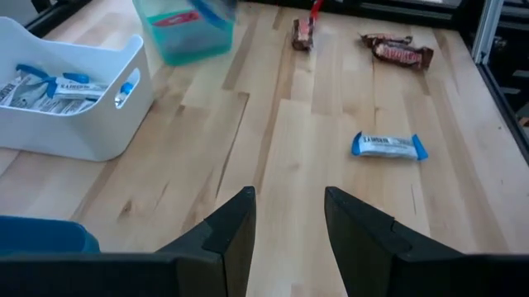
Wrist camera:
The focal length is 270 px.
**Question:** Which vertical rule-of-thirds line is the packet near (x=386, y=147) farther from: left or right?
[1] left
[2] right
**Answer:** 1

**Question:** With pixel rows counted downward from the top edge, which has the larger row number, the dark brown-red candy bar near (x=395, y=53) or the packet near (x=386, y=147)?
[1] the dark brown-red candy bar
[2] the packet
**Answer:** 2

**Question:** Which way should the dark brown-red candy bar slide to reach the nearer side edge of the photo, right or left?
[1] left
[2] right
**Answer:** 2

